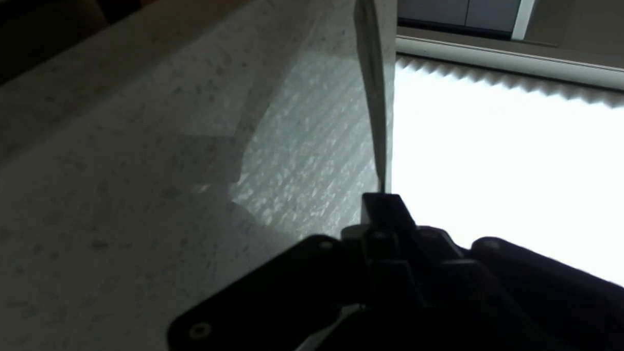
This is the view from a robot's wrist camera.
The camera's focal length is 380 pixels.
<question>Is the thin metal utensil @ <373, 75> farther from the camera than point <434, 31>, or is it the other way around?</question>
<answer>point <434, 31></answer>
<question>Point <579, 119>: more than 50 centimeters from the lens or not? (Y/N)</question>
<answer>Y</answer>
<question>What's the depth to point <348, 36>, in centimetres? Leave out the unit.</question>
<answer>18.3</answer>
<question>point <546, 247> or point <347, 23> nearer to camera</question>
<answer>point <347, 23></answer>
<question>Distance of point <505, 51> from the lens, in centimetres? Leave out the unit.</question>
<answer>110.8</answer>
